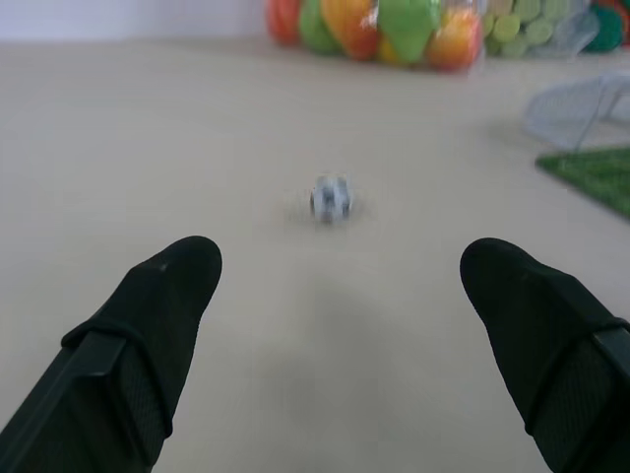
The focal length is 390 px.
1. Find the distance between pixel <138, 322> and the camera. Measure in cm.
About 6.5 centimetres.
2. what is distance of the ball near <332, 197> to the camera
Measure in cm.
About 22.1 centimetres.
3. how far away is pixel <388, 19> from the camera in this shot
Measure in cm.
About 48.0 centimetres.
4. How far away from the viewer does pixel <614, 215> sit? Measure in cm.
About 22.6 centimetres.
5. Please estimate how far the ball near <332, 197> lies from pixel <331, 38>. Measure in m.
About 0.414 metres.
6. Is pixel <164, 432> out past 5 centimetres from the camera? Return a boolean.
True
